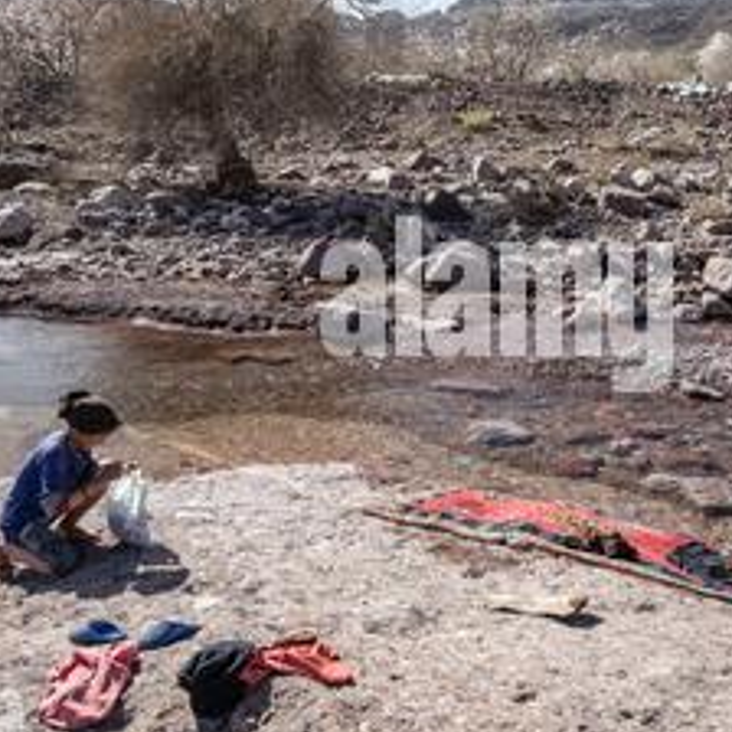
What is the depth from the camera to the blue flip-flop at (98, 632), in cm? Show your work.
Edge pixels: (68, 634), (126, 630)
Real size across the view ≈ 21.3 cm
Size in pixels = √((126 − 68)² + (634 − 630)²) = 58 px
Focal length ≈ 1130 px
Depth = focal length × real size / size in pixels = 1130 × 21.3 / 58 = 415.0 cm
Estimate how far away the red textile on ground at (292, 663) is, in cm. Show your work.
Edge pixels: (244, 669), (354, 672)
Real size across the view ≈ 37.0 cm
Size in pixels = √((354 − 244)² + (672 − 669)²) = 110 px
Depth = focal length × real size / size in pixels = 1130 × 37.0 / 110 = 380.1 cm
